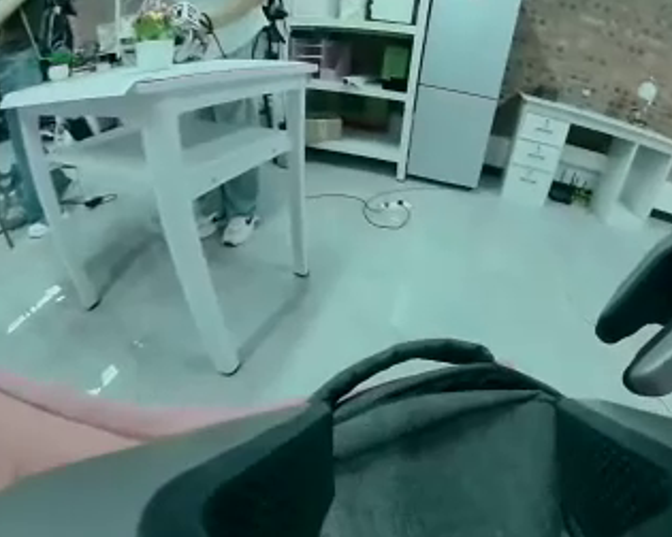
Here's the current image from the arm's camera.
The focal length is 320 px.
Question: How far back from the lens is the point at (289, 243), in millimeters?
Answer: Around 1566 mm.

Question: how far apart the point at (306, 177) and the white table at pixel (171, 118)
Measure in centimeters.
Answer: Around 168.2 cm.

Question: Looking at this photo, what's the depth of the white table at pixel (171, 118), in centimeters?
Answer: Around 57.9 cm.

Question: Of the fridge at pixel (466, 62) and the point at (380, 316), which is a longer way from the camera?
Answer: The fridge at pixel (466, 62).

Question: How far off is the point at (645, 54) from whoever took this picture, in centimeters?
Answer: Around 137.2 cm.

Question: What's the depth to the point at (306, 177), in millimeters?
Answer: Around 2222 mm.

